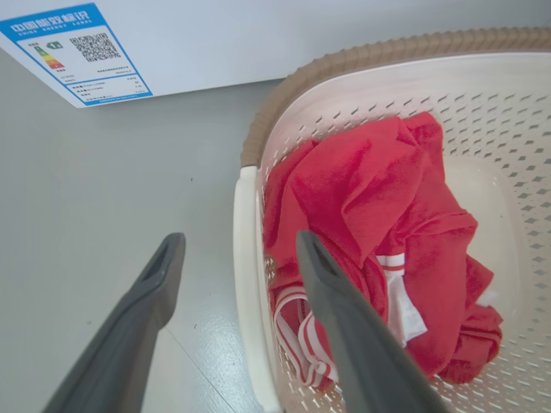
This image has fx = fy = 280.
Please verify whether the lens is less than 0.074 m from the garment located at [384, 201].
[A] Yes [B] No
B
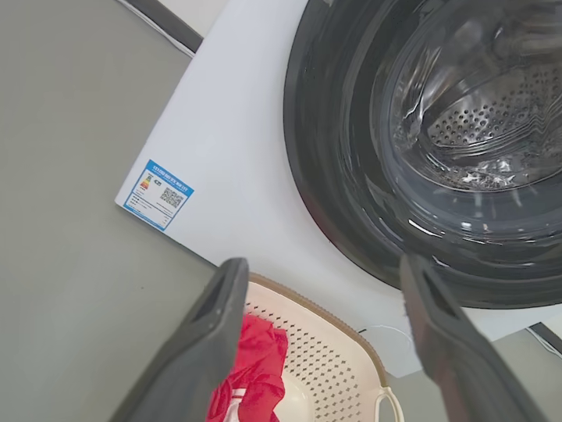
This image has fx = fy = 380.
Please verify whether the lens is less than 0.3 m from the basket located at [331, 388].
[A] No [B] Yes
A
